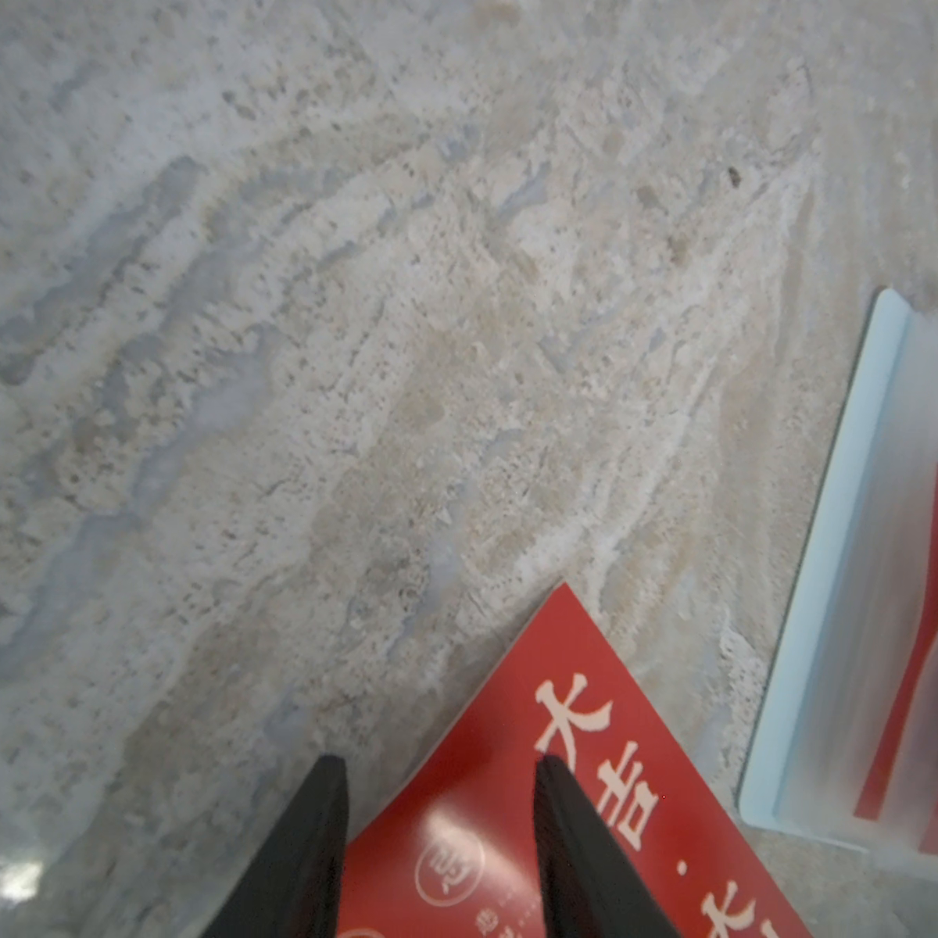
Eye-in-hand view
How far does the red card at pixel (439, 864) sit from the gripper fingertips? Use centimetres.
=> 2.1 centimetres
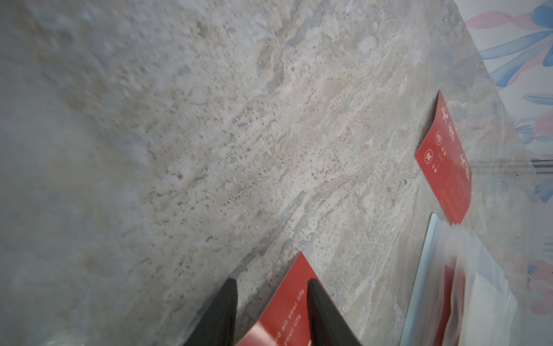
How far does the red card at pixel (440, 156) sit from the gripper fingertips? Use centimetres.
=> 22.4 centimetres
